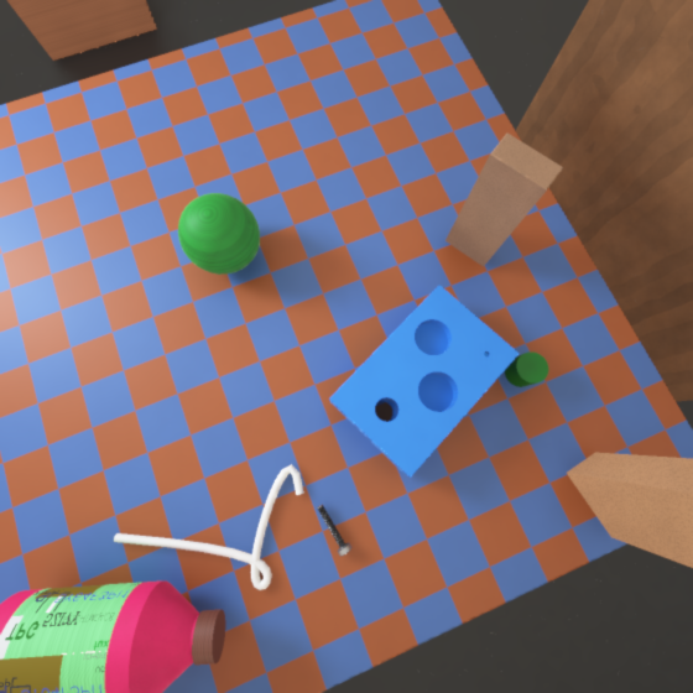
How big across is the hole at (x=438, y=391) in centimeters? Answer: 3.1 centimeters
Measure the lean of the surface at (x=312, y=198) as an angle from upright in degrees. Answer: 90 degrees
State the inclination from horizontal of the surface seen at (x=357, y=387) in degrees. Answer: 0 degrees
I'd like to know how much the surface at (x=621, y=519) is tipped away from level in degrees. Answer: 90 degrees
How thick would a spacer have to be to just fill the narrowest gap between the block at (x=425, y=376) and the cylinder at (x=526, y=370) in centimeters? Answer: 0.4 centimeters
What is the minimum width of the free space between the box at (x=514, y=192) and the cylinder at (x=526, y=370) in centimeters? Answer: 8.9 centimeters
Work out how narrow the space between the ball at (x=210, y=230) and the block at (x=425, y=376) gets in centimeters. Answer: 13.2 centimeters
